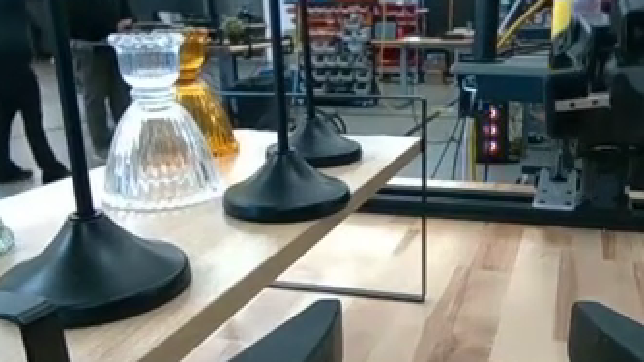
Distance from the claw tips to the slim black holder located at (107, 271) is estimated at 18.3 cm.
